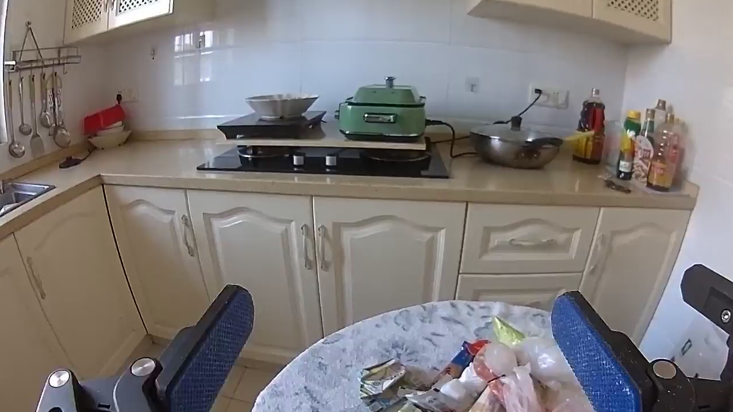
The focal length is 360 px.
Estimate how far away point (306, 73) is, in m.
1.328
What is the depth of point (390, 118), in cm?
92.0
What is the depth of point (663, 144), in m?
0.918
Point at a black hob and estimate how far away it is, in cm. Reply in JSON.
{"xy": [325, 161], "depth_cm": 101.7}
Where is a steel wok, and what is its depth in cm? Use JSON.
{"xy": [515, 143], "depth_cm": 101.3}
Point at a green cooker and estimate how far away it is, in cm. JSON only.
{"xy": [386, 112], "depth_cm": 91.3}
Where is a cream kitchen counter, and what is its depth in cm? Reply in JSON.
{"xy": [170, 172], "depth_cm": 92.3}
